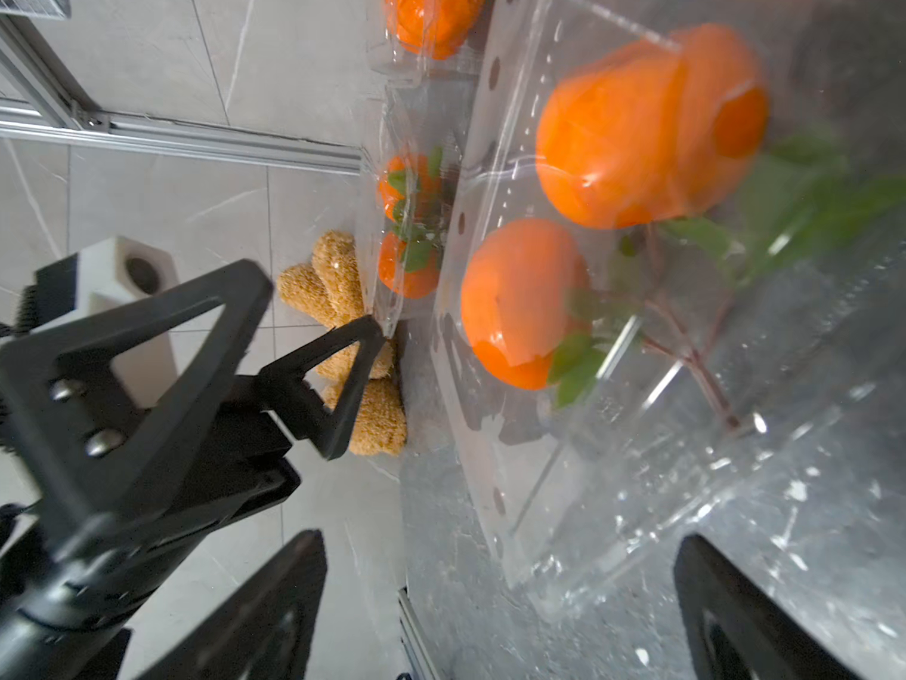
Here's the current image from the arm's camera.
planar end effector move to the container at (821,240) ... right 8.8 cm, up 5.7 cm
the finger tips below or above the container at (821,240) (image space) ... below
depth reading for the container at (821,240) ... 11.2 cm
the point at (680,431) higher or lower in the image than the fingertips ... higher
